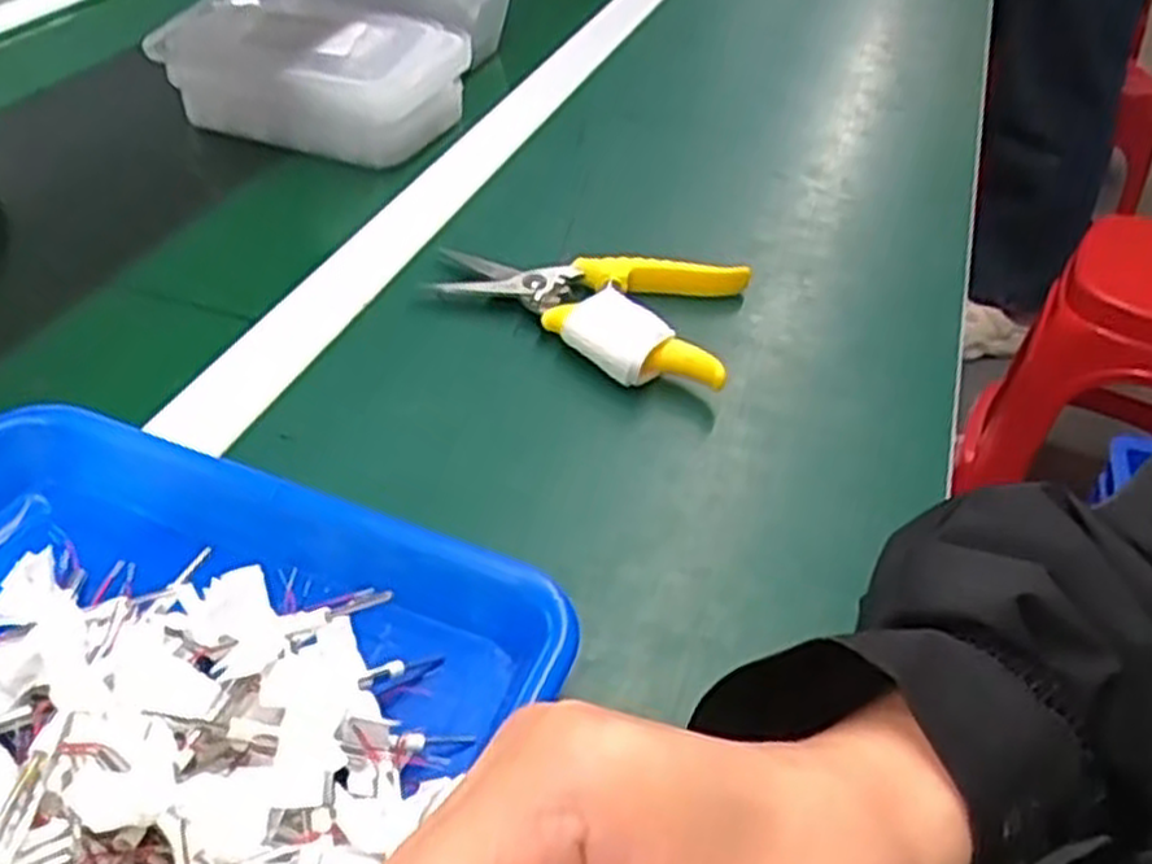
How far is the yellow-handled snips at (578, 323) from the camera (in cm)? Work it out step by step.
Edge pixels: (430, 286), (740, 294)
Real span ≈ 15.8 cm
Apparent span = √((740 - 430)² + (294 - 286)²) = 310 px
Focal length ≈ 970 px
Distance from the camera = focal length · real span / apparent span = 970 · 15.8 / 310 = 49.4 cm
